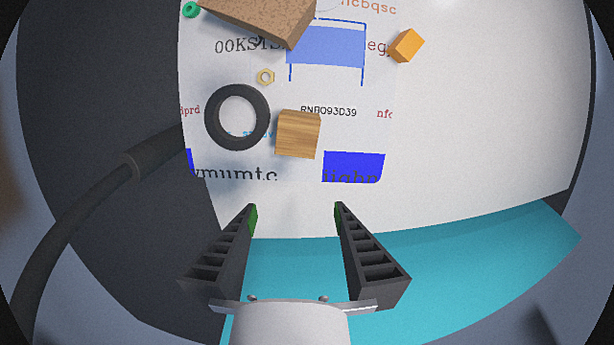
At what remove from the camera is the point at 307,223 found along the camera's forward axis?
0.43 m

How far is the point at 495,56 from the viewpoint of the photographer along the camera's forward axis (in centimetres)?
25.3

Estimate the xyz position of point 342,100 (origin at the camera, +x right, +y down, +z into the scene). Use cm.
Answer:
(6.0, -12.0, 31.9)

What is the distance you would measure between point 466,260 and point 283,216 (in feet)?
2.02

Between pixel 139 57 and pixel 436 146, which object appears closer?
pixel 436 146

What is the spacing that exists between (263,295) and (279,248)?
185 mm

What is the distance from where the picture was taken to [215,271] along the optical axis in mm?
98

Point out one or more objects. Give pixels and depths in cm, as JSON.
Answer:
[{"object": "nut", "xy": [261, 74], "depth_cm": 29.0}, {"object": "box", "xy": [266, 17], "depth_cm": 18.4}, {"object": "block", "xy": [405, 46], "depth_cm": 23.9}, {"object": "gear", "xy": [188, 9], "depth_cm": 22.7}, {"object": "cube", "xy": [297, 133], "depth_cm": 28.4}]

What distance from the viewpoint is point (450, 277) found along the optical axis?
0.45m

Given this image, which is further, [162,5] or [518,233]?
[162,5]

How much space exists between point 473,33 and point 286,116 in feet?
1.37

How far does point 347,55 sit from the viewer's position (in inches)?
11.23

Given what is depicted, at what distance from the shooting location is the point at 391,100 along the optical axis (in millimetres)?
316

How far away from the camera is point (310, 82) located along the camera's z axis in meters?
0.31

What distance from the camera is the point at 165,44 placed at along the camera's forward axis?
728mm

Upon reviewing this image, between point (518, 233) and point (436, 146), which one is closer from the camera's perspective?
point (436, 146)

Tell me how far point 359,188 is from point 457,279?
45.3 centimetres

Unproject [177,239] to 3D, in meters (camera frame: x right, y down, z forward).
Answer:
(-1.018, 0.522, 1.309)
